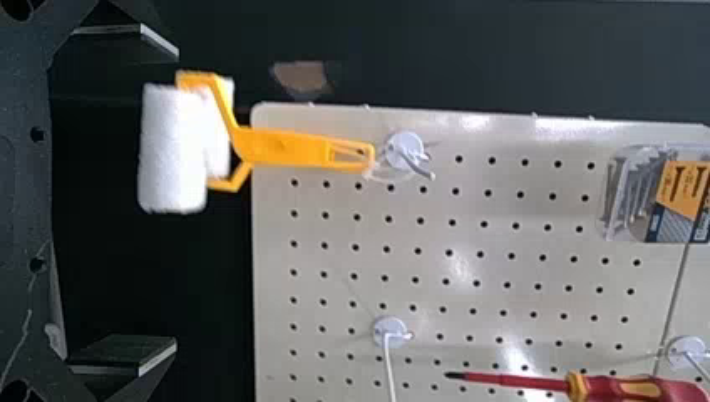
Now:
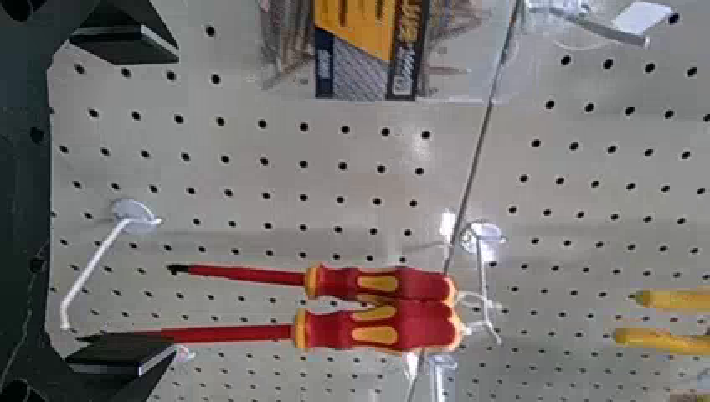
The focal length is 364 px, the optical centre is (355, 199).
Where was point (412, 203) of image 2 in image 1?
[621, 319]
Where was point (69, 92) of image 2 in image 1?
[374, 235]
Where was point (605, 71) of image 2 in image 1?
out of view
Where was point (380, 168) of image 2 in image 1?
[596, 289]
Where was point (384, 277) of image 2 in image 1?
[644, 383]
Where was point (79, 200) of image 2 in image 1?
[349, 317]
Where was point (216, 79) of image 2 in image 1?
[482, 224]
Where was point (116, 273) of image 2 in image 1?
[354, 385]
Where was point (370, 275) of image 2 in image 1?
[631, 381]
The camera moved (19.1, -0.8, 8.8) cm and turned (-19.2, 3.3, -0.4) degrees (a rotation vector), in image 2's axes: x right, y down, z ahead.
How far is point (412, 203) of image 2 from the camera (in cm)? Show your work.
Match in image 1: (621, 319)
Lens distortion: small
Corrected for the turn = (621, 319) rotated by (19.2, -3.3, 0.4) degrees = (578, 192)
Disparity in x = 578 − 412 = 166 px
Pixels from centre = 578 − 355 = 223 px
Depth = (focal length × move right − pixels from centre × move ahead) / disparity = (364 × 19.1 − 223 × 8.8) / 166 = (6952.4 − 1962.4) / 166 = 4990 / 166 = 30.1 cm
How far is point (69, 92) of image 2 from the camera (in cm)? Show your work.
Match in image 1: (374, 235)
Lens distortion: small
Corrected for the turn = (374, 235) rotated by (19.2, -3.3, 0.4) degrees = (353, 111)
Disparity in x = 353 − 69 = 284 px
Pixels from centre = 353 − 355 = -2 px
Depth = (focal length × move right − pixels from centre × move ahead) / disparity = (364 × 19.1 − (-2) × 8.8) / 284 = (6952.4 − (-17.6)) / 284 = 6970 / 284 = 24.5 cm
